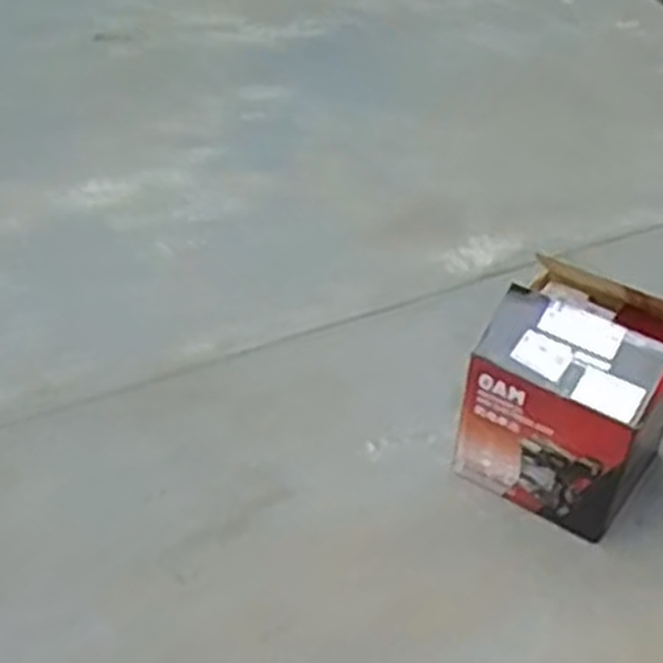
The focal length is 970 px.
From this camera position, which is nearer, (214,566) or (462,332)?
(214,566)

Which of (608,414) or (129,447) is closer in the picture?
(608,414)

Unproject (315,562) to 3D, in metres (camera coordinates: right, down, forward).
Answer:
(-0.028, 0.417, 1.716)

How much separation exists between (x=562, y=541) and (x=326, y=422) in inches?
20.54

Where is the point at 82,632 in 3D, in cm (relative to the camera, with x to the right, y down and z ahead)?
(-42.8, 51.7, 162.3)

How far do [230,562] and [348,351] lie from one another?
0.579 meters

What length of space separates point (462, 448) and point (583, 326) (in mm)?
351

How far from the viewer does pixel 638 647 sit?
1.626 meters

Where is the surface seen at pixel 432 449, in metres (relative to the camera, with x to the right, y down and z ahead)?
(0.200, 0.236, 1.910)

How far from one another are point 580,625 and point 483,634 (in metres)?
0.173

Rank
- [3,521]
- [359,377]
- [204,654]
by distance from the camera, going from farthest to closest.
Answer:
[359,377], [3,521], [204,654]

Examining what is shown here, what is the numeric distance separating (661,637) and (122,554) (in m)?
0.957

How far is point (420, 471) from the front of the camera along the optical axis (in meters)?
1.870

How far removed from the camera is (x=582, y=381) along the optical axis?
1.622 meters

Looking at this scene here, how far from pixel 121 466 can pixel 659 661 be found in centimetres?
104.1

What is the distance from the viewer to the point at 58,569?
1.704 meters

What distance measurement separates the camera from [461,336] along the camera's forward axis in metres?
2.098

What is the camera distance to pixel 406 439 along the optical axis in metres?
1.934

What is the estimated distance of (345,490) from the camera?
1856 mm

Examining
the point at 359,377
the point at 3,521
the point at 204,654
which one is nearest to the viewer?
the point at 204,654

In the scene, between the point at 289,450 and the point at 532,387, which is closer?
the point at 532,387

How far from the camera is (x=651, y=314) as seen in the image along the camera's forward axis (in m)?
1.720

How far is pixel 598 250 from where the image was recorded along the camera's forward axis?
7.774ft
